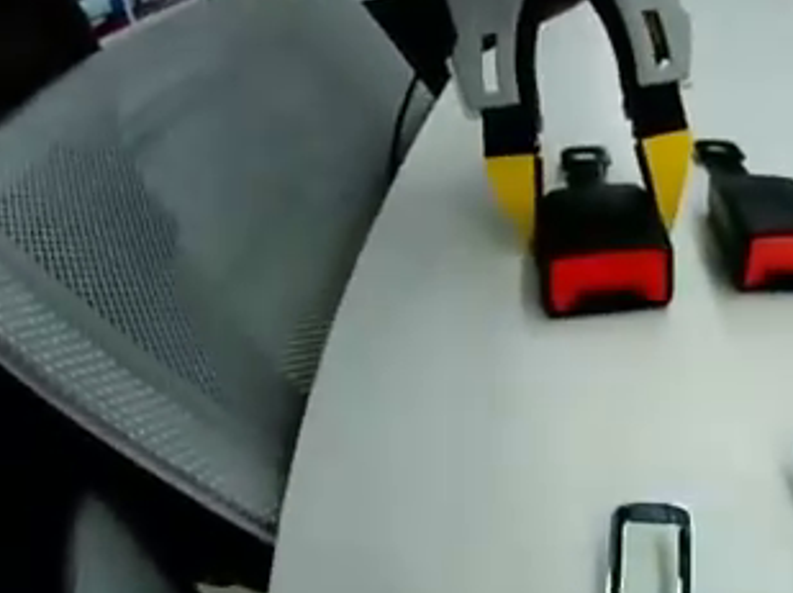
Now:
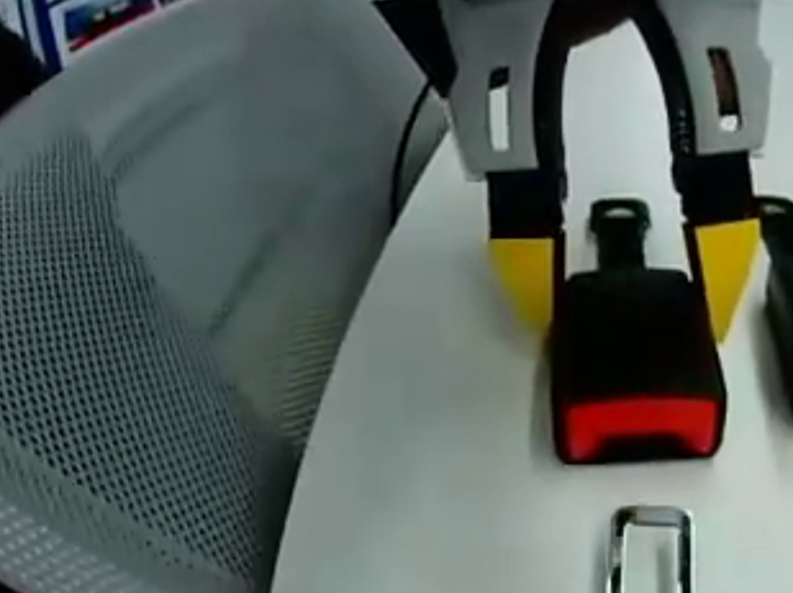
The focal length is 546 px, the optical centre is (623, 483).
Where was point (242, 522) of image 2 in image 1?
[274, 393]
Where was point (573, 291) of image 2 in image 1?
[550, 201]
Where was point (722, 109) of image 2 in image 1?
[656, 54]
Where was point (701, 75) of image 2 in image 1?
[639, 30]
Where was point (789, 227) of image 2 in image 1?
[729, 160]
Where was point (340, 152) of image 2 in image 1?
[342, 123]
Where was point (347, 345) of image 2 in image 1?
[362, 261]
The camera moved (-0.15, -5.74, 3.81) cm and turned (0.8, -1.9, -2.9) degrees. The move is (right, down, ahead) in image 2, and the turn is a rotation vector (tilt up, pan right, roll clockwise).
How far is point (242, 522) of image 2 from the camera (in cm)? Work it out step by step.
Same point in image 1: (274, 393)
Lens distortion: too large to triangulate
Estimated depth ≈ 16.5 cm
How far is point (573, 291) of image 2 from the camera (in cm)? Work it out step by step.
Same point in image 1: (550, 201)
Lens distortion: too large to triangulate
Estimated depth ≈ 18.1 cm
